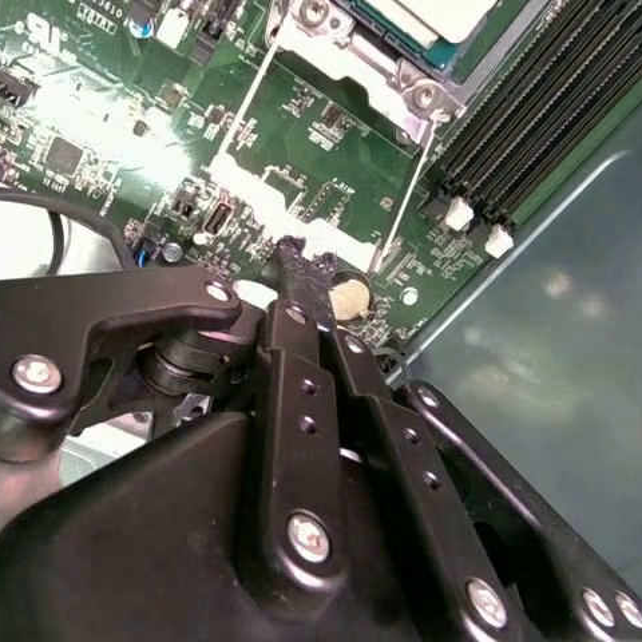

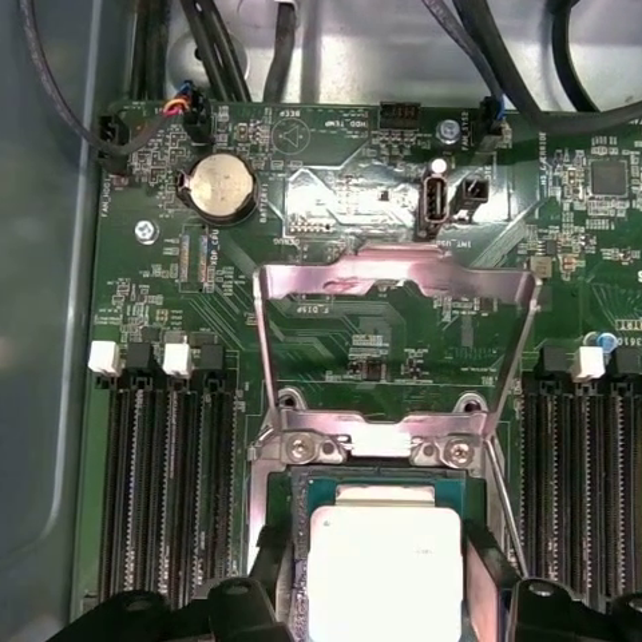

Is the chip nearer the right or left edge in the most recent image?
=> right
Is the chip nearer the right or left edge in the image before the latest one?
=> left
